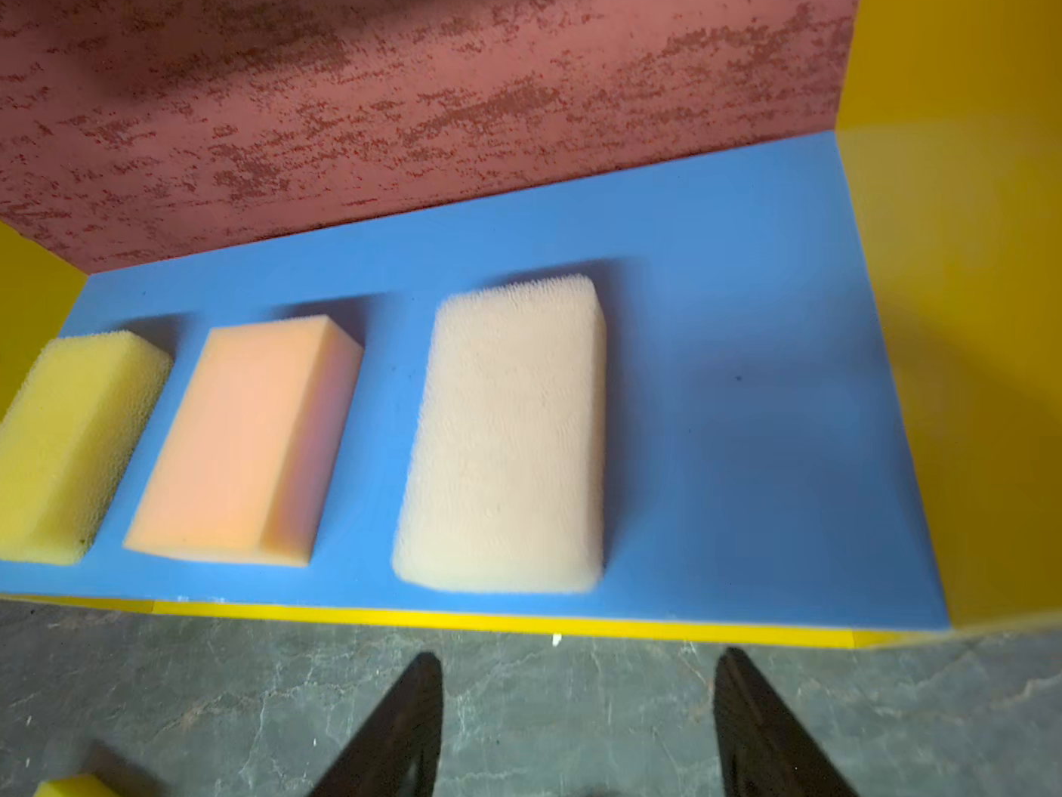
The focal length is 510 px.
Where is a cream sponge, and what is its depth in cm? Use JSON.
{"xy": [501, 523], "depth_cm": 17.3}
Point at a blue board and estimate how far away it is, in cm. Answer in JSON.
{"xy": [764, 508], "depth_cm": 17.6}
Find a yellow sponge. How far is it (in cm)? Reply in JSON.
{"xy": [33, 501], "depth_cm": 23.9}
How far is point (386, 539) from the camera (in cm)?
20.9
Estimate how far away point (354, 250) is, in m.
0.292
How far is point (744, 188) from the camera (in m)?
0.234
